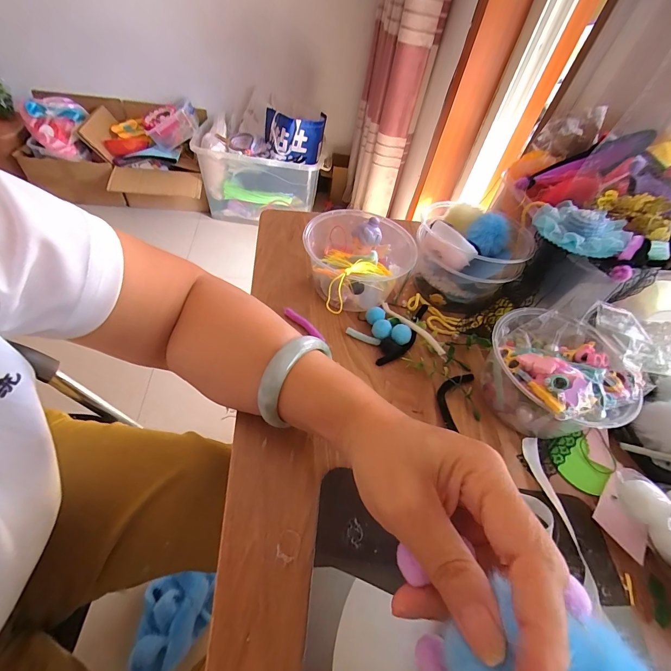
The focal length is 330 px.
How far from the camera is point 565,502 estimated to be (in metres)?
0.251

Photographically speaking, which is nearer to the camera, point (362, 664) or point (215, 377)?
point (362, 664)

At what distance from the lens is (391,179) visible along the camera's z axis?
49.76 inches

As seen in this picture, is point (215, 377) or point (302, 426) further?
point (215, 377)

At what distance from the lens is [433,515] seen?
14.7 cm

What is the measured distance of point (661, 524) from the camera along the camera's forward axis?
207 millimetres

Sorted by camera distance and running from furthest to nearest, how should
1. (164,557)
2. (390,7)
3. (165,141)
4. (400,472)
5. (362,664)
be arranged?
1. (165,141)
2. (390,7)
3. (164,557)
4. (362,664)
5. (400,472)

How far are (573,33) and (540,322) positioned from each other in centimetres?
104.1

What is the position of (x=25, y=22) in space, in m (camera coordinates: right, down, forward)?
(-1.221, -1.231, 1.291)

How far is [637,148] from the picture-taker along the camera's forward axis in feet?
1.086

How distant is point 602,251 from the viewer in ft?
0.919

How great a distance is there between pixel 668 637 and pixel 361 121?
1582 mm

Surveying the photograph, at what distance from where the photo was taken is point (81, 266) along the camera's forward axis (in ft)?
0.660

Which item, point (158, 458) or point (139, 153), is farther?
point (139, 153)

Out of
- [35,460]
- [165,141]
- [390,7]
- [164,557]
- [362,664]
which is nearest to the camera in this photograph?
[362,664]

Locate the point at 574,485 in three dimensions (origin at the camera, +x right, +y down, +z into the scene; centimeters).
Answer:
(19.1, 12.0, 26.2)

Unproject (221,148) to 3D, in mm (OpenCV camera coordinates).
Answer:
(-461, -755, 1325)

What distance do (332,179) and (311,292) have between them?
5.000ft

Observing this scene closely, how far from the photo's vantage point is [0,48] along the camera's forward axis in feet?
4.211

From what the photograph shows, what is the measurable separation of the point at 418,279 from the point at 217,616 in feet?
1.123

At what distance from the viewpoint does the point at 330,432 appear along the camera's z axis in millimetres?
204

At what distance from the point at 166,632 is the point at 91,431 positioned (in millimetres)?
527

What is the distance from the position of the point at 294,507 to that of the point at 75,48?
2.011 meters
